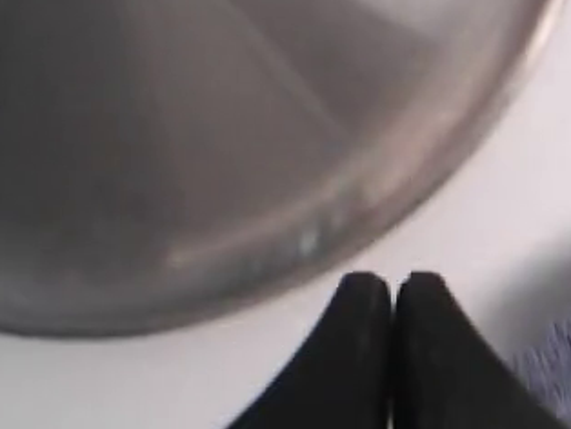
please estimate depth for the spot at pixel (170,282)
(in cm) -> About 23.8 centimetres
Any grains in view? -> No
